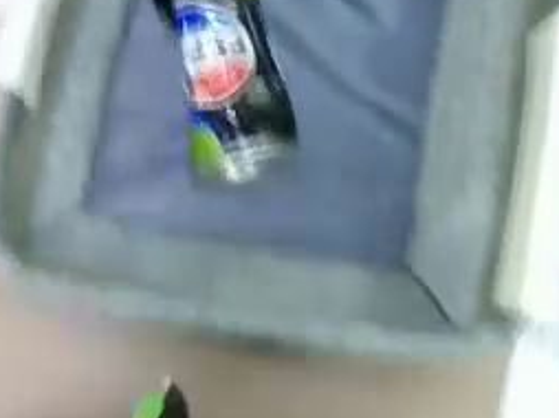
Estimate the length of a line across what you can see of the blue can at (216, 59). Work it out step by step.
Actual span ≈ 3.9 cm
Endpoints: (184, 67), (269, 46)
Span in pixels = √((269 - 184)² + (67 - 46)²) = 88 px
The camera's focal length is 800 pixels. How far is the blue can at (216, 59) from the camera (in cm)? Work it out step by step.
Distance = focal length · actual span / span in pixels = 800 · 3.9 / 88 = 35.5 cm
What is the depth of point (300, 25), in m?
0.396
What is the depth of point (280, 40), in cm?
39.3
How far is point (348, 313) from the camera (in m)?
0.363
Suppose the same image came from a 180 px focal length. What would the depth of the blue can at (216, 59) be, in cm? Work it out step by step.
Distance = focal length · actual span / span in pixels = 180 · 3.9 / 88 = 8.0 cm
